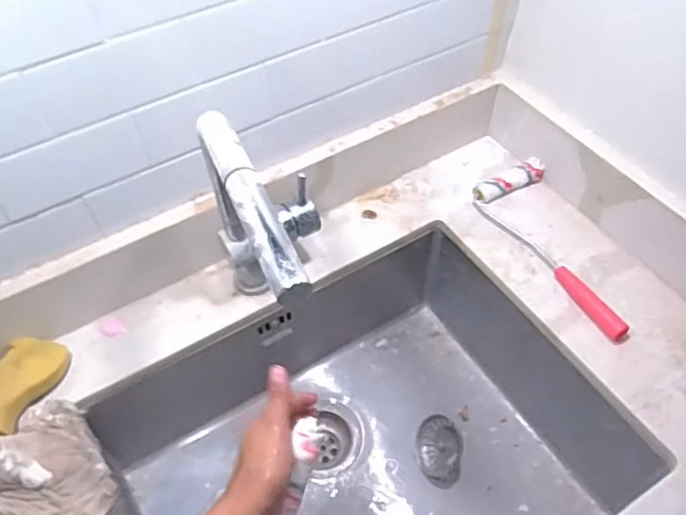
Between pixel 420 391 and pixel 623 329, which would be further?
pixel 420 391

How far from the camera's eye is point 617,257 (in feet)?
2.517

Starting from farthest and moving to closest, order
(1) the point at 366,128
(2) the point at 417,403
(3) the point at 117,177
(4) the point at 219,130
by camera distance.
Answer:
(2) the point at 417,403, (1) the point at 366,128, (3) the point at 117,177, (4) the point at 219,130

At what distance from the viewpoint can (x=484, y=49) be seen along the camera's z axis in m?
0.803

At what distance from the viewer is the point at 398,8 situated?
0.687 m

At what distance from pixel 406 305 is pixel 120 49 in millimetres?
594

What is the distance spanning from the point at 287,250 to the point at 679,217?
0.516 metres

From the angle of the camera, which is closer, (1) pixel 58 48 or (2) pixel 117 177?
(1) pixel 58 48

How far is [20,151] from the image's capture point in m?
0.553

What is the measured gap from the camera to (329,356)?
93.4cm

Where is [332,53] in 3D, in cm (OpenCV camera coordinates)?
(-1.2, -23.6, 67.6)

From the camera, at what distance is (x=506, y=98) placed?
0.856 metres

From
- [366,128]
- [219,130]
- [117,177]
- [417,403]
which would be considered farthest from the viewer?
[417,403]

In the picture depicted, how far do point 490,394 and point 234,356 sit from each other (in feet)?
1.285

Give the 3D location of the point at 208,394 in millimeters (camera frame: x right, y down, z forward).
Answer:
(-198, 203, 861)

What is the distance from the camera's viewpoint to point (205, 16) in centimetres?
56.2

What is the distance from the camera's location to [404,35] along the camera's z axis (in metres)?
0.721

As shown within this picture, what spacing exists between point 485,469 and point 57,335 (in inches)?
23.51

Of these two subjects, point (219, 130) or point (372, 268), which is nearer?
point (219, 130)

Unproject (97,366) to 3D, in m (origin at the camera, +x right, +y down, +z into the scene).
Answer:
(-0.293, 0.130, 0.695)

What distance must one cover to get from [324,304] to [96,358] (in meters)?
0.299

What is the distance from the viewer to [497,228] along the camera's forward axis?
2.646 ft

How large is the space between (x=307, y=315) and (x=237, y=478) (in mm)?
338
